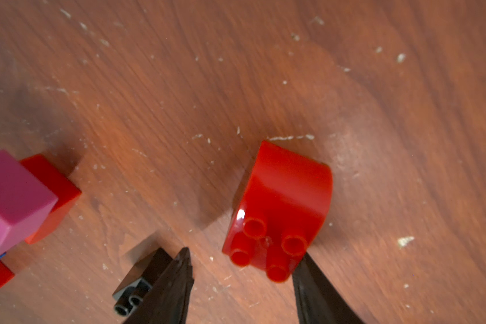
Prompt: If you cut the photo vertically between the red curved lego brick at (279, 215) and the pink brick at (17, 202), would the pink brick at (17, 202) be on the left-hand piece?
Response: yes

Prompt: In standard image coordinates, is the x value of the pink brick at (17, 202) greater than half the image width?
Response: no

